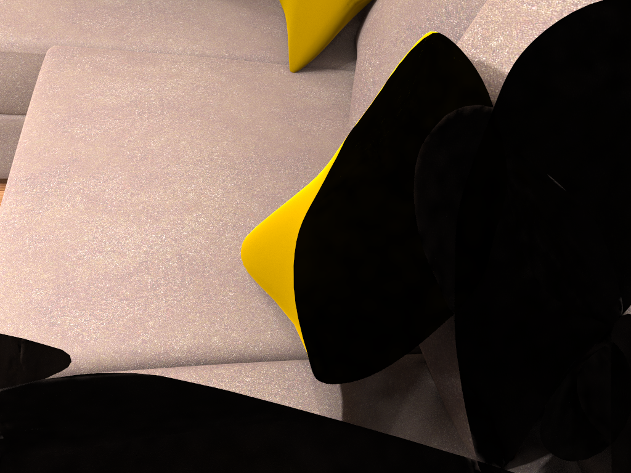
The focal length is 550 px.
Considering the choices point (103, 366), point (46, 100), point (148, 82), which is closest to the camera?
point (103, 366)

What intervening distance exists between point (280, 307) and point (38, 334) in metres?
0.39

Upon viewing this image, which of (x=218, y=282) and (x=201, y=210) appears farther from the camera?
(x=201, y=210)

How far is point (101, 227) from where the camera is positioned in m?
1.03

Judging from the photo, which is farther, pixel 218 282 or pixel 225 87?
pixel 225 87

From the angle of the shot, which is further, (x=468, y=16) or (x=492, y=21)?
(x=468, y=16)

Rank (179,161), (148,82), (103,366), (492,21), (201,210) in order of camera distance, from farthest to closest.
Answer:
(148,82), (179,161), (201,210), (492,21), (103,366)

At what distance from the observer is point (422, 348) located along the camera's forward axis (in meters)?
0.97

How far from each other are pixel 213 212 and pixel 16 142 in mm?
944

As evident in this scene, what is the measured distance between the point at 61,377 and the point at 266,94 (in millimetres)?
887

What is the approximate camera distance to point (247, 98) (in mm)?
1421

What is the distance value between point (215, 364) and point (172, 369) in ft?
0.26

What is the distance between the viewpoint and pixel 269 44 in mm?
1673

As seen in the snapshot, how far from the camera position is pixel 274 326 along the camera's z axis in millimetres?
969

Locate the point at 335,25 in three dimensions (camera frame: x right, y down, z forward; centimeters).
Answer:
(6, -59, 153)

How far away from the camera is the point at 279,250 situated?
920 millimetres

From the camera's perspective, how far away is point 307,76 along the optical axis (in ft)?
5.24

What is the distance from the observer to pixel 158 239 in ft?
3.39

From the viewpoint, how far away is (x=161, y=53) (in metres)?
1.53

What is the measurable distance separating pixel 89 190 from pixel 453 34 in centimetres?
87

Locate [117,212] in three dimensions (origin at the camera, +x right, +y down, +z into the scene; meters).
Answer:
(-0.38, -0.05, 1.06)

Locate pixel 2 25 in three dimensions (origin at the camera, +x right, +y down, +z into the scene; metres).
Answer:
(-0.84, -0.57, 1.47)

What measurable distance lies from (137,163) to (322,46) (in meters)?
0.68
